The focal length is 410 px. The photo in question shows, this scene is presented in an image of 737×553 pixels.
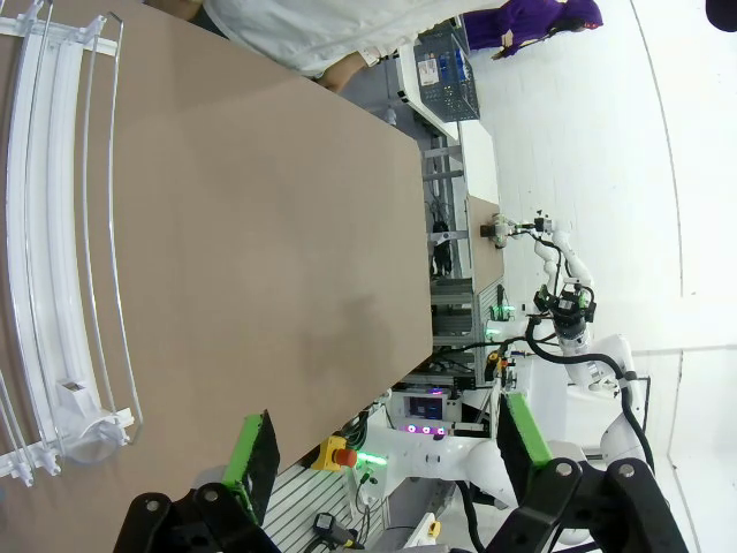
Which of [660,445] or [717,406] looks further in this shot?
[660,445]

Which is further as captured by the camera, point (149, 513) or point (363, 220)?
point (363, 220)

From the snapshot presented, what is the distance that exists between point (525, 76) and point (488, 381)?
355.2 cm

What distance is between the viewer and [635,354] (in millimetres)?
3867

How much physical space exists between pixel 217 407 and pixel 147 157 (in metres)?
0.289

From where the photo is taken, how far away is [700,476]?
10.387 ft

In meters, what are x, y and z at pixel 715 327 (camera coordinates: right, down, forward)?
(3.606, 0.326, 3.396)

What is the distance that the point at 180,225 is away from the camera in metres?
0.409

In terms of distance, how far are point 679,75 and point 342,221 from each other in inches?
194.31

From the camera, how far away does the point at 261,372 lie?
0.528 metres

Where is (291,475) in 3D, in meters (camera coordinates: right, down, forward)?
(-0.174, 0.363, 0.786)

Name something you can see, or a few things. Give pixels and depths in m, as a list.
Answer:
- dispenser (58, 230): 0.277 m

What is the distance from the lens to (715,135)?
3221 millimetres

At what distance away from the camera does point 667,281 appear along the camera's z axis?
3664mm

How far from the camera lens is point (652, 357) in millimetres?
3767

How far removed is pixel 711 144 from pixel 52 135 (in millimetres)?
5166

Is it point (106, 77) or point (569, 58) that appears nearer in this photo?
point (106, 77)

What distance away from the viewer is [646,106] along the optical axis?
3.588m
